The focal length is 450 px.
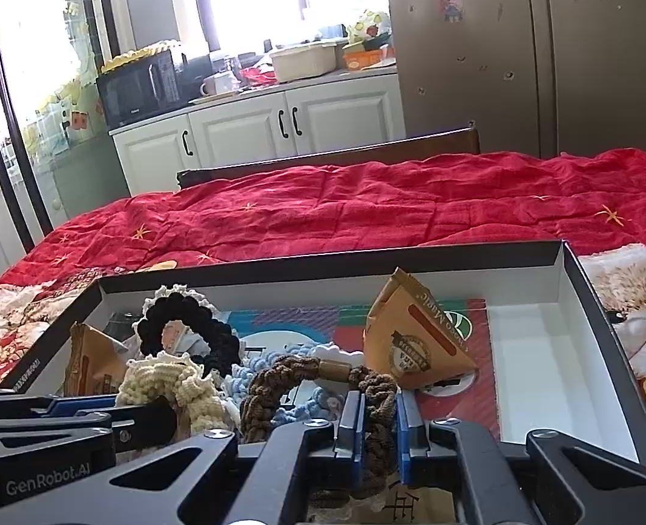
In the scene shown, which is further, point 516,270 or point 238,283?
point 238,283

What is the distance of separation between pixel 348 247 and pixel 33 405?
0.250 meters

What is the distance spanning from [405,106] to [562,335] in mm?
1141

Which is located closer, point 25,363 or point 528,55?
point 25,363

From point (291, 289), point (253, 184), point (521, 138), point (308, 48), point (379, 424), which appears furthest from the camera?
point (308, 48)

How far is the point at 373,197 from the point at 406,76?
914mm

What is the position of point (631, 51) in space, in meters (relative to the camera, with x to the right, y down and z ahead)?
(0.849, -0.627, 0.960)

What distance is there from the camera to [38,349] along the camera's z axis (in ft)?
0.818

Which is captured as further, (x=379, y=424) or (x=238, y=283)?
(x=238, y=283)

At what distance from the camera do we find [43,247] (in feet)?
1.819

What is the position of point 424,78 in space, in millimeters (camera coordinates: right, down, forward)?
(273, -526, 1185)

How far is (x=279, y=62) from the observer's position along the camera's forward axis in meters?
1.698

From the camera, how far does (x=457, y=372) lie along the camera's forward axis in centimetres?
19.4

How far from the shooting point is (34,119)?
163.3 centimetres

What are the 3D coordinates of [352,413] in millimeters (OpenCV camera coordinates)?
(7, 37, 106)

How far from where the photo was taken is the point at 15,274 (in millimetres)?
494

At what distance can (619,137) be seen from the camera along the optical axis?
1084 millimetres

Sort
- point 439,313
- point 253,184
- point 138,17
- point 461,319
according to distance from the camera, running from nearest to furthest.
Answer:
point 439,313 → point 461,319 → point 253,184 → point 138,17

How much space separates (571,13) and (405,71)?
0.512 m

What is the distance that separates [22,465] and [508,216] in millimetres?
355

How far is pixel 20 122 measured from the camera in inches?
60.80

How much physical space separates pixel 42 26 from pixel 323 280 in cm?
223.1

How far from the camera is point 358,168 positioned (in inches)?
19.52
